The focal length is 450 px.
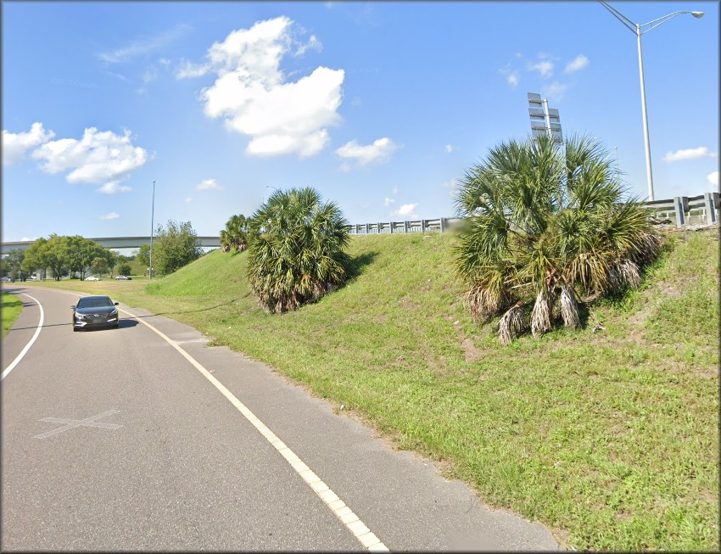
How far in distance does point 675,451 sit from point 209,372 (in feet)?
27.1

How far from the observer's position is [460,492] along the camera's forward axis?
4.28 m

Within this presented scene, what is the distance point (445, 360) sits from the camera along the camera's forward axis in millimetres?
9445

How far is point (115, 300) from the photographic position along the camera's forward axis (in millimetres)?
33812

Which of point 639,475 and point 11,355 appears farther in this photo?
point 11,355

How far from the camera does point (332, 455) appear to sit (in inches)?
204

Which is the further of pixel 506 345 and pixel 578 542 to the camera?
pixel 506 345

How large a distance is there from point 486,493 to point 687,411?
115 inches

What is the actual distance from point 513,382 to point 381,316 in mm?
7599

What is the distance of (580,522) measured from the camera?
145 inches

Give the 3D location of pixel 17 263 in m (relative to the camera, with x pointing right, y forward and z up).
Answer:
(-1.25, 1.66, 0.05)

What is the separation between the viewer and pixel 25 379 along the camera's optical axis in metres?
9.25

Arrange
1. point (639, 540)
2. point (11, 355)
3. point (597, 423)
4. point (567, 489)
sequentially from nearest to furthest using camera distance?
point (639, 540) < point (567, 489) < point (597, 423) < point (11, 355)

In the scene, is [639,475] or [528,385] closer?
[639,475]

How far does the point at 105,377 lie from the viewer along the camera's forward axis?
366 inches

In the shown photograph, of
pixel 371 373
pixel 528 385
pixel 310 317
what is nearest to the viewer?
pixel 528 385

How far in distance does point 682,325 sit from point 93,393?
10.0 metres

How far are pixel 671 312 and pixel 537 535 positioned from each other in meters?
5.81

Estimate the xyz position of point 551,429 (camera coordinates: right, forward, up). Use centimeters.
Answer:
(229, 543, -183)

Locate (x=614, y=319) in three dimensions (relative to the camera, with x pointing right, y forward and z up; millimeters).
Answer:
(4687, 8375, -783)

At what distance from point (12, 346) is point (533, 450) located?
15.5m

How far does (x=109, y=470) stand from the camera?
4.77 metres

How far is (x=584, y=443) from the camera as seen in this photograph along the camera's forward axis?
501 cm
